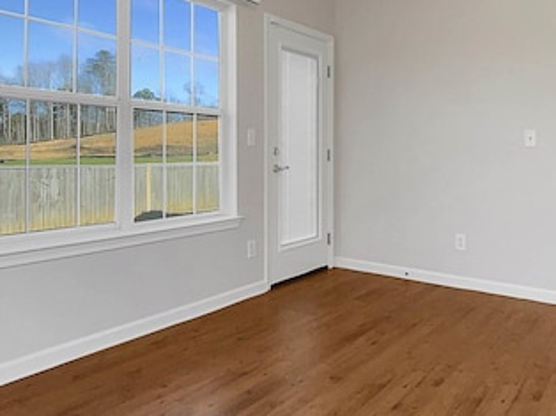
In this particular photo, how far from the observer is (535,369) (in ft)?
8.55

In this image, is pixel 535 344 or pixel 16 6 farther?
pixel 535 344

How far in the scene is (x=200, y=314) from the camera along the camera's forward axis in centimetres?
341

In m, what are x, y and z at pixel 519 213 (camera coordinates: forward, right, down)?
(3.66, 1.73, 0.02)

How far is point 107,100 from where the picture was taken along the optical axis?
2.82 m

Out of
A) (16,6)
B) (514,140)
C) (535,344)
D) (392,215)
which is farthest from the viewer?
(392,215)

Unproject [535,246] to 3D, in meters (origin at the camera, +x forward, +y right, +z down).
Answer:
(3.61, 1.81, 0.25)

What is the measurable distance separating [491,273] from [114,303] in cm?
263

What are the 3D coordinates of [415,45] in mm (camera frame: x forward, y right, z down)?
(4004, 1123, -1334)

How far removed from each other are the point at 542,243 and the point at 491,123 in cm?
91

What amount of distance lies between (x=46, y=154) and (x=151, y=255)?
2.72 feet

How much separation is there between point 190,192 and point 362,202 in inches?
66.6

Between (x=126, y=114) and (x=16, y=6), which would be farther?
(x=126, y=114)

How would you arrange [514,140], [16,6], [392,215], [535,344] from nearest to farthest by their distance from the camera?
[16,6] < [535,344] < [514,140] < [392,215]

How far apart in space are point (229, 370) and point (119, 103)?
1.54m

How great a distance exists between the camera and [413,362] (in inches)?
107

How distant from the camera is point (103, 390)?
245 centimetres

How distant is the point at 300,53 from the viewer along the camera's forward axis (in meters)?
4.11

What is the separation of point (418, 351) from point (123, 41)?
236 centimetres

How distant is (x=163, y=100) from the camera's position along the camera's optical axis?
10.4 feet

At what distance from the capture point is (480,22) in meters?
3.65

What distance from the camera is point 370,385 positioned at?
2.47m
